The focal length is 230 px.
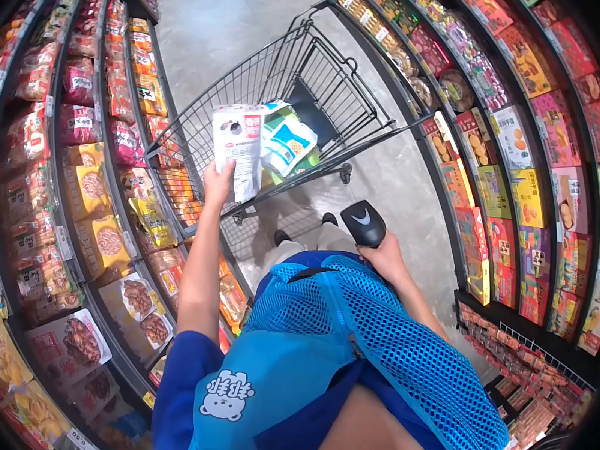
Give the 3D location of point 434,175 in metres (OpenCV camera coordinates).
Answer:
(0.903, -0.326, 1.317)

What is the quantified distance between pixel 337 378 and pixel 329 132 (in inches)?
31.19

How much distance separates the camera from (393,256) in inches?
15.91

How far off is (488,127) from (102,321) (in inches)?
61.72

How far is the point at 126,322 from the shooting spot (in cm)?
47.4

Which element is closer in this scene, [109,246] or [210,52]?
[109,246]

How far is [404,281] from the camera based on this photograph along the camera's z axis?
0.387 meters

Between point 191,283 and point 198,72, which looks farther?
point 198,72

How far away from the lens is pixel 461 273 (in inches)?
53.32

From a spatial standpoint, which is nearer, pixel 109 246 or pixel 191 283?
pixel 191 283

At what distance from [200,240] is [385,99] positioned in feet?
4.981

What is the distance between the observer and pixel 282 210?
1.382 metres

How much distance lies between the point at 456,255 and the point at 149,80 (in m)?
2.421

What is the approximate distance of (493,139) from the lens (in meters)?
0.728

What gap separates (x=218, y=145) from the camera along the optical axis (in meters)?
0.482

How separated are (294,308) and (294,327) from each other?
0.037m

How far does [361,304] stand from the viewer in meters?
0.285

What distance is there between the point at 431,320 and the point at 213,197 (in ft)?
1.723

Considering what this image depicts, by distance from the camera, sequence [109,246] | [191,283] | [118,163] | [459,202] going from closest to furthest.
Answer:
[191,283], [109,246], [118,163], [459,202]

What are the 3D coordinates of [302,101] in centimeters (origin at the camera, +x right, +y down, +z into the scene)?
(1.4, -47.2, 79.0)

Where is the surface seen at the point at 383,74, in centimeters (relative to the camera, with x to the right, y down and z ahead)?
(58.4, -101.8, 124.1)

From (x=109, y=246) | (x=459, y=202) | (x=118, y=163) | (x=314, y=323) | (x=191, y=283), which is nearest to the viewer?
(x=314, y=323)

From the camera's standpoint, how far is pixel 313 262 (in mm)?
453
